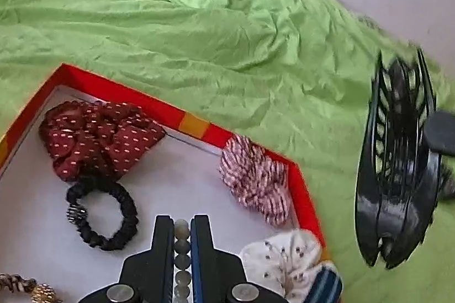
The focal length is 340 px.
Hit the dark scrunchie at [89, 183] from its right side, as seen in the image: would it move toward the picture's middle? Return JSON. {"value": "no"}
After a quarter turn to the right, which edge would the shallow red-rimmed cardboard box at [70, 81] be closer to, the top or bottom? Return JSON. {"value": "top"}
If a visual-servo error is the red-and-white striped scrunchie at [254, 178]'s pixel position minus the dark scrunchie at [89, 183]'s, does the x part of that error point right or left? Return JSON. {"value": "right"}
